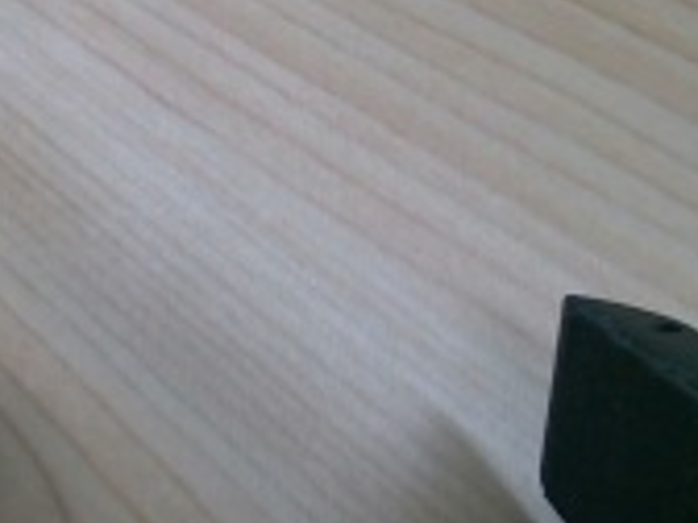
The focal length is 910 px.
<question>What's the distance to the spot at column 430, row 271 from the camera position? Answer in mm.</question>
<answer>~126 mm</answer>
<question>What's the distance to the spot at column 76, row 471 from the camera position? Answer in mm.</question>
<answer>~102 mm</answer>
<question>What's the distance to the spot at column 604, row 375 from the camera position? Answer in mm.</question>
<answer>~88 mm</answer>
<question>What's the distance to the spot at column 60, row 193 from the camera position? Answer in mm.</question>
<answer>~118 mm</answer>
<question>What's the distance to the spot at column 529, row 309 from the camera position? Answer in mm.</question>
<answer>~128 mm</answer>
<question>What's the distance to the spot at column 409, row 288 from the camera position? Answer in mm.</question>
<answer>~125 mm</answer>
